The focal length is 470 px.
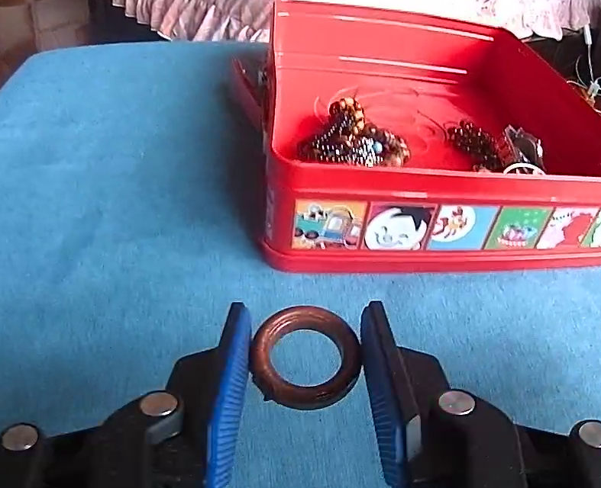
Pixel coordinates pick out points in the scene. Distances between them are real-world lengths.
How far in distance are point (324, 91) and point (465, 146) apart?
12.9 centimetres

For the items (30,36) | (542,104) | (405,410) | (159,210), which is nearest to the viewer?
(405,410)

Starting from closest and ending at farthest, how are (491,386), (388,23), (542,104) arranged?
(491,386) < (542,104) < (388,23)

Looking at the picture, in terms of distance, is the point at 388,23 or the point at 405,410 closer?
the point at 405,410

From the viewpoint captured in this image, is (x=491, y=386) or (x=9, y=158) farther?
(x=9, y=158)

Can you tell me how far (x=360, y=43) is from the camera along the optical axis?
39.2 cm

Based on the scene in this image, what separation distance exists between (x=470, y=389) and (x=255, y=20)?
0.92m

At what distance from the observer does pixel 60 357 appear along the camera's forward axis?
0.19 meters

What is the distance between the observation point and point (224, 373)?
0.09m

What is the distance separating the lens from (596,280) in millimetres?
248

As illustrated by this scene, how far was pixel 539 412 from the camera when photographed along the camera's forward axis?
18.6 cm

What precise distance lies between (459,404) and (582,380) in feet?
0.55

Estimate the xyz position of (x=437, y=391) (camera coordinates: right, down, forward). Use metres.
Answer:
(0.026, 0.029, 0.087)

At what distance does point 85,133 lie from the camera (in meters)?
0.31

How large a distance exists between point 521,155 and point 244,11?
829 millimetres

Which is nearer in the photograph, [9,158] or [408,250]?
[408,250]

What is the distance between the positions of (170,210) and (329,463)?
16.4 cm

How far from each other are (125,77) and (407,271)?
295 mm

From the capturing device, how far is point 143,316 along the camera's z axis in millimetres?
209

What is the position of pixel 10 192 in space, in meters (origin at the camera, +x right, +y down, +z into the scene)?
(-0.186, -0.028, 0.258)

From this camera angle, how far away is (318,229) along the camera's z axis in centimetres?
21.8

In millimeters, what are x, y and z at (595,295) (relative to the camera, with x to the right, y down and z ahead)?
(175, 35, 240)

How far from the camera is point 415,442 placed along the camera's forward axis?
0.07 meters
